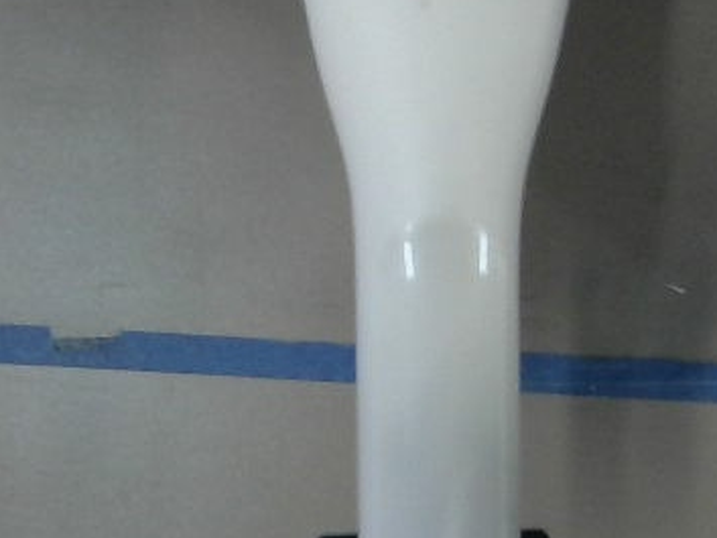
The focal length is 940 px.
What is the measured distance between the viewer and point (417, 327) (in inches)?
5.07

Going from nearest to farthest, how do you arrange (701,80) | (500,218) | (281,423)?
(500,218) → (701,80) → (281,423)

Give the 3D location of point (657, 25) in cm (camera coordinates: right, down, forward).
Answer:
(6.0, -4.9, 18.8)

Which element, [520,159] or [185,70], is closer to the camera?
[520,159]

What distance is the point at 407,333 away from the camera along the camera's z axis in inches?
5.10

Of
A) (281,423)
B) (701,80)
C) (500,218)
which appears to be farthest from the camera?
(281,423)

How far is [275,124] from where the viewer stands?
0.198 meters

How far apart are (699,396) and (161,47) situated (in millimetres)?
142

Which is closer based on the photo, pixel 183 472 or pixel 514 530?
pixel 514 530

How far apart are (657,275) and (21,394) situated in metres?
0.148

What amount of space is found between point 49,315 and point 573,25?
131 millimetres

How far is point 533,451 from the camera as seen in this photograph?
0.222m

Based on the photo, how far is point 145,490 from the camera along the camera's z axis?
0.229 metres

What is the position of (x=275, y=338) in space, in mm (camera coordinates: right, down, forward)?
(-19, 16, 215)

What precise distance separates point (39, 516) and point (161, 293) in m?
0.069

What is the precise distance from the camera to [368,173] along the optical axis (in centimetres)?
13.1

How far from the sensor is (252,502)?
229 mm

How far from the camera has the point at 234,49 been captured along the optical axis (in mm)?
194

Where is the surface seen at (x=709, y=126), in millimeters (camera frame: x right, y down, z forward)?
(73, -29, 195)

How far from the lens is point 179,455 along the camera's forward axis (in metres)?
0.226

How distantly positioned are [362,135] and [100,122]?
0.296 feet

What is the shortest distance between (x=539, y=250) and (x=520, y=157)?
0.077m
